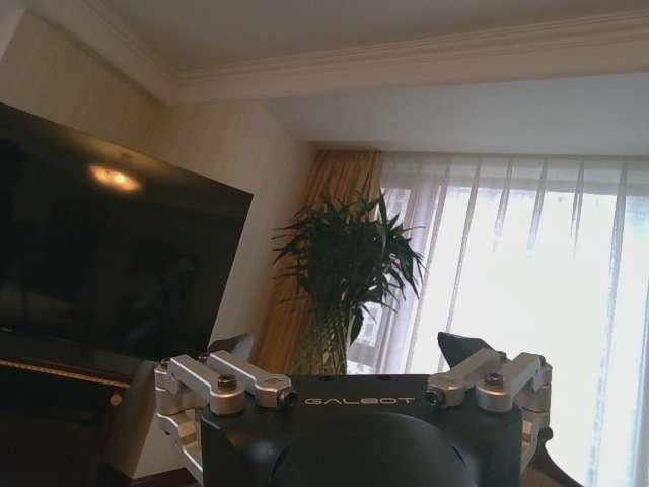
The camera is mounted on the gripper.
Query: Please tell me the depth of the spot at (204, 116) as seen from the camera. A rough figure will do. Write numbers in words.
Result: two hundred fifty centimetres
Query: Need the closer of the spot at (529, 332) and the spot at (556, 110) to the camera.
Result: the spot at (556, 110)
Query: the depth at the spot at (163, 471)? A rough figure will do. Write numbers in words.
Result: two hundred ten centimetres
Query: is the spot at (550, 315) closer than 300 centimetres to the camera
(Y/N)
Result: Y
Query: How much distance separates the camera from the spot at (609, 444)? A rough figure will do. Write numbers in words.
Result: one hundred eighty-four centimetres
Query: The spot at (550, 315) is how far from the spot at (163, 471)? A rough figure will do. Write numbers in words.
Result: two hundred twenty-two centimetres
Query: What's the range from the camera to the spot at (44, 288)? A rough figure will do. Write numbers in words.
Result: one hundred seventy centimetres
Query: Can you estimate how far the spot at (204, 116) is from the spot at (609, 444)? A rough figure will do. Write numbers in words.
Result: two hundred eighty centimetres
